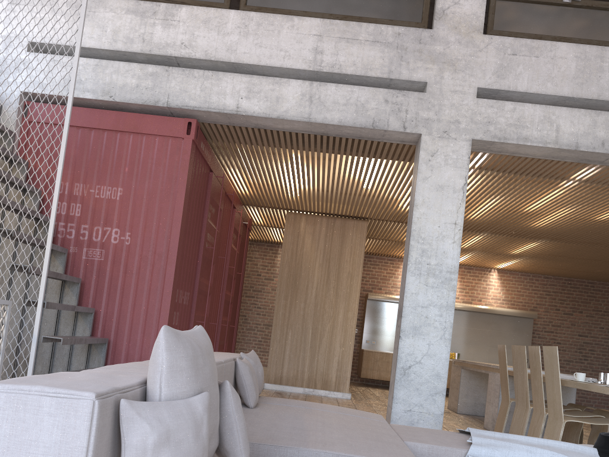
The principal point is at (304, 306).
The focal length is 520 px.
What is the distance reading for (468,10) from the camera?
5532 mm

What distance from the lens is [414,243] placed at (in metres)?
5.40

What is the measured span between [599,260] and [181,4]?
9.31 meters

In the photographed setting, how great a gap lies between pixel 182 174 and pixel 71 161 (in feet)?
4.07

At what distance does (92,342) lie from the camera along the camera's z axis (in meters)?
5.07

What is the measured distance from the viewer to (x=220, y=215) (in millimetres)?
7487

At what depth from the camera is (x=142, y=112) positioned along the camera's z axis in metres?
5.78

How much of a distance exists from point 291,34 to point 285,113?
860 mm

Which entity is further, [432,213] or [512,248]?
[512,248]

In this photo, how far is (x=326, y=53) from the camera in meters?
5.54

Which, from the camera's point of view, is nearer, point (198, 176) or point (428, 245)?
point (428, 245)

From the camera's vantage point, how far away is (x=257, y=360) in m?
4.11

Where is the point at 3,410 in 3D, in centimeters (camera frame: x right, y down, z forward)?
(-78, 27, 135)

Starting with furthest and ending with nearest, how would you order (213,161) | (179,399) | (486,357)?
(486,357)
(213,161)
(179,399)

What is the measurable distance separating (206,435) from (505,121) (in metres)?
5.07

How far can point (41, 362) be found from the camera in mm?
5437

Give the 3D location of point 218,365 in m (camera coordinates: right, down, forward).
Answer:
(-0.50, 0.34, 3.03)

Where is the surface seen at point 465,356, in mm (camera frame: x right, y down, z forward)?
(3917, 1207, 12699)

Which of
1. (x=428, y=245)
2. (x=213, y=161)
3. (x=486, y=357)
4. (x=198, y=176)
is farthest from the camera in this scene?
(x=486, y=357)

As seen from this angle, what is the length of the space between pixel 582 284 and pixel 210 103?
36.6ft

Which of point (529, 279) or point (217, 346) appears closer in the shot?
point (217, 346)

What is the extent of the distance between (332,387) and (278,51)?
5581mm

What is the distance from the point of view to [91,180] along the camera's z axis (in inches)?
223
